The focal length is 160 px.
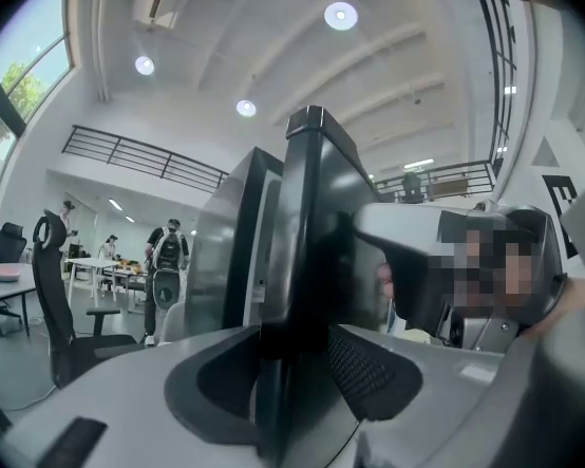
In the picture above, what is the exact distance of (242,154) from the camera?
4781mm

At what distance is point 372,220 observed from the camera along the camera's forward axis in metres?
0.094

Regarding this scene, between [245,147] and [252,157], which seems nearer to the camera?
[252,157]

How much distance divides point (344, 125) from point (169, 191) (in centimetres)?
560.5

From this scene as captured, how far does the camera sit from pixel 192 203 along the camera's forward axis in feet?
12.449

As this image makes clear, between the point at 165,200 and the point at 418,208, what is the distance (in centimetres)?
467.5

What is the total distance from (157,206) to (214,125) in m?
2.856

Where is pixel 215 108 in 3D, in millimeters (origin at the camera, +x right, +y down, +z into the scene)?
(-2350, -3888, 4010)

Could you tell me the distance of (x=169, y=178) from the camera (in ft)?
11.266

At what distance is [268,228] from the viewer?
187 millimetres

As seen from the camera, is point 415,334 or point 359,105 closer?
point 415,334

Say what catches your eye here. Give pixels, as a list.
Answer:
- glossy black fridge door [316, 239]

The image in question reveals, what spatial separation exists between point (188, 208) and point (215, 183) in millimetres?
1044

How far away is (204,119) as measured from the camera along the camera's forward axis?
12.710 ft

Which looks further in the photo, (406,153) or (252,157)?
(406,153)

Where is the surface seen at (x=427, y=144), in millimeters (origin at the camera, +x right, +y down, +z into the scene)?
(4461, -3117, 4035)

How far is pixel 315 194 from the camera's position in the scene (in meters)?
0.103

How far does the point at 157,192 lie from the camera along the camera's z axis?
3.222 metres
